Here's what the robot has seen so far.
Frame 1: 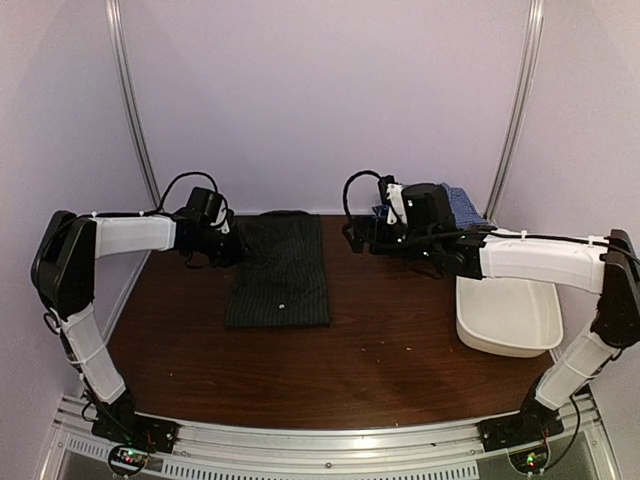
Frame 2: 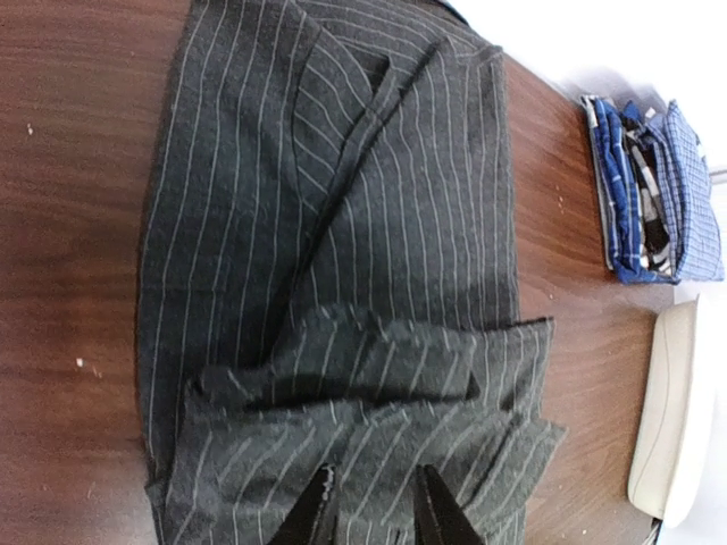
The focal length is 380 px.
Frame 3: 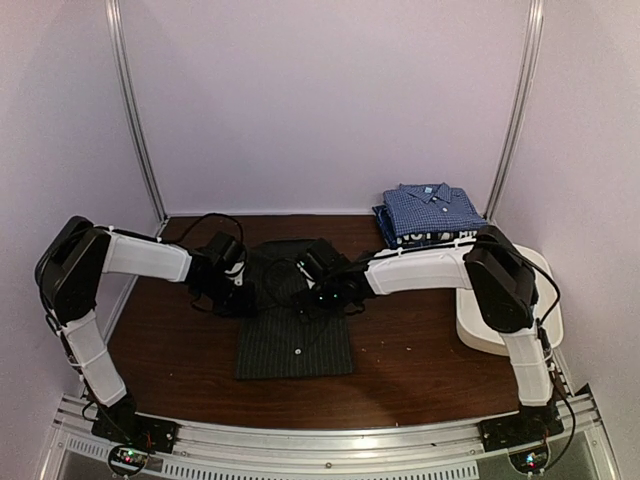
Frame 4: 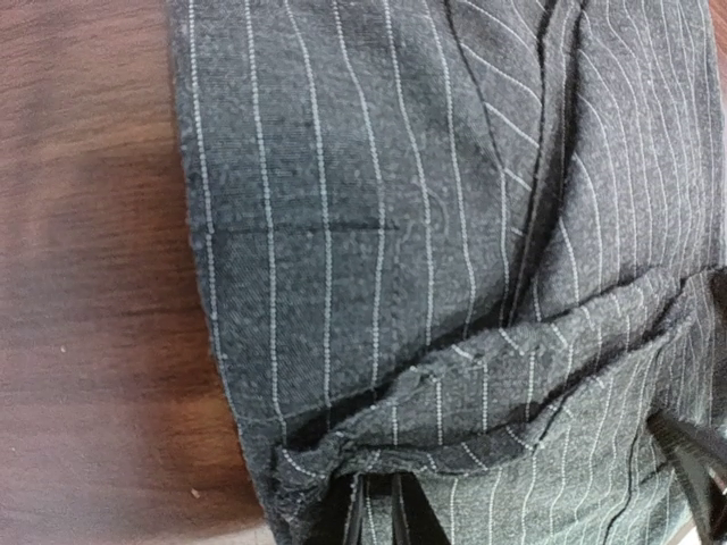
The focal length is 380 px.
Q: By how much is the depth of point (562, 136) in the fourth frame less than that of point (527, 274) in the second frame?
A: 7.8 inches
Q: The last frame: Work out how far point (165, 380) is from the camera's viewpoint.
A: ~3.0 inches
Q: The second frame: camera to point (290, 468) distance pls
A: ~5.5 inches
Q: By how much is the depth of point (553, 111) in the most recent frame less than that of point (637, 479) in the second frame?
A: 12.0 inches
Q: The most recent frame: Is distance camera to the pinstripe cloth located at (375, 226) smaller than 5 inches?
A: yes
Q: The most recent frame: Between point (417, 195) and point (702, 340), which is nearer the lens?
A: point (417, 195)
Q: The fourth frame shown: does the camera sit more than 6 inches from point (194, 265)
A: no
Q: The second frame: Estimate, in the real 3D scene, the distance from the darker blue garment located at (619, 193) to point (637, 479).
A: ~15.2 inches
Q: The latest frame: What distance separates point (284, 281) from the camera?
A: ~3.0 inches
